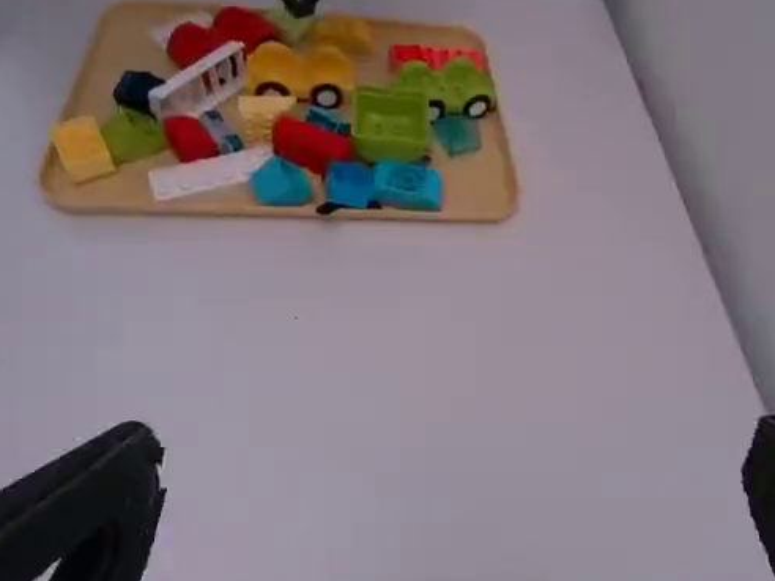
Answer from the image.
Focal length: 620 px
As seen in the photo, from the bright blue block at pixel (350, 180) the gripper is off to the right.
Relative to the red block at pixel (301, 142), the gripper is on the right.
